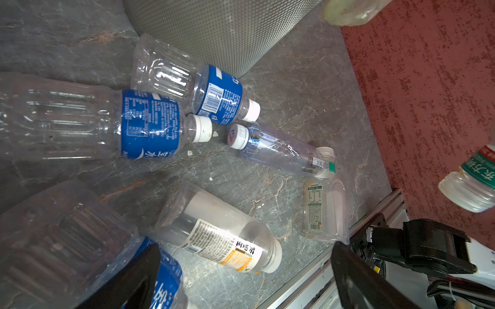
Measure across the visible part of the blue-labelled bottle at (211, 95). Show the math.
Actual size: about 15.8 cm
Edges: (134, 58), (257, 117)
Size in pixels = sqrt((257 - 134)^2 + (117 - 58)^2) = 136 px
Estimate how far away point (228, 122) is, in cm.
23.6
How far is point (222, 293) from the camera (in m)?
0.217
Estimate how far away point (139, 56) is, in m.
0.169
